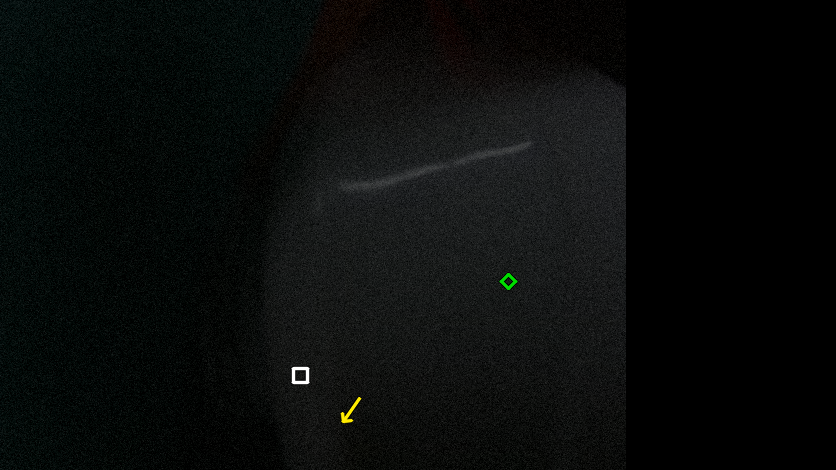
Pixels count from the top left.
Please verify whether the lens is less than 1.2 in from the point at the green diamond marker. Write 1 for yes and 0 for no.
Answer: 0
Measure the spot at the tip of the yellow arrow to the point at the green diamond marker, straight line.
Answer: 0.9 in
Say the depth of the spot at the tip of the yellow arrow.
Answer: 2.1 in
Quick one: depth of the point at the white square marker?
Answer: 2.1 in
